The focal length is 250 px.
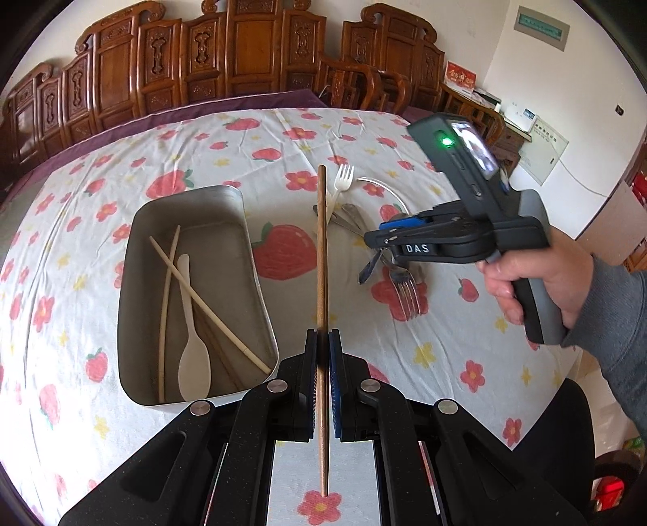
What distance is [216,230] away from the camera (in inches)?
10.59

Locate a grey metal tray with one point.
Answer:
(247, 259)

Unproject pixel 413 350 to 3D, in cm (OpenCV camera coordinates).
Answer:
(8.9, 7.3, 22.4)

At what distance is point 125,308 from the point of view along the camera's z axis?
15.3cm

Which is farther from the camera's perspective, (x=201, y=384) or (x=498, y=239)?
(x=201, y=384)

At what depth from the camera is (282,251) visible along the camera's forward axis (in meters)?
0.27

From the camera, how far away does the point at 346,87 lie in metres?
0.76

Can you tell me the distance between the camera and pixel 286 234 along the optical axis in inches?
11.14

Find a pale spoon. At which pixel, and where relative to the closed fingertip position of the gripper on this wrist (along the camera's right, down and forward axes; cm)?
(193, 356), offset (-10.7, 3.3, 4.8)

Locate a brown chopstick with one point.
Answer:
[322, 251]

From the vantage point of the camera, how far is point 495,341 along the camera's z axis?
0.24 m

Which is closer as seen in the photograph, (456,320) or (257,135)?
(456,320)

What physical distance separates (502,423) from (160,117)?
1.34 meters

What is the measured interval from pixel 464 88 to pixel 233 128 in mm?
1662

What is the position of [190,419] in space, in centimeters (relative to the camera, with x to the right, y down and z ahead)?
(-4.1, 4.5, 6.0)

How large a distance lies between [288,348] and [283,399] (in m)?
0.14

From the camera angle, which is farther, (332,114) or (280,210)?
(332,114)

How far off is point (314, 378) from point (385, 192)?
34.0 cm

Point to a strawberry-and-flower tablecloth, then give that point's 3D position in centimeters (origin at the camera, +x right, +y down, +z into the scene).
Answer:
(134, 170), at (-34.6, -19.2, 32.7)

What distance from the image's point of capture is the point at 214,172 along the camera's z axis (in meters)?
0.34

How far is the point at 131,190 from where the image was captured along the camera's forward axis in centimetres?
29.7
